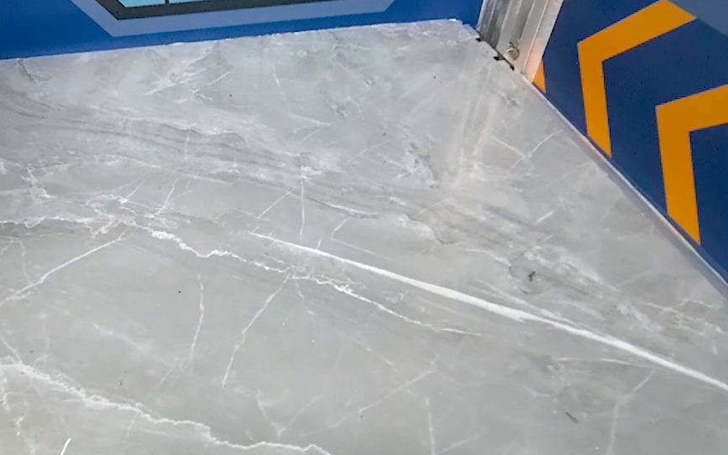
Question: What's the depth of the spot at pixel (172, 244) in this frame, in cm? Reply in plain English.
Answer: Approximately 25.5 cm.

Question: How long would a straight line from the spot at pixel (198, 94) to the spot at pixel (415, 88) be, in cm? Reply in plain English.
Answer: Looks like 13.8 cm.

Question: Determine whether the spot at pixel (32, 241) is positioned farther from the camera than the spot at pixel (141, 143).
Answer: Nope.

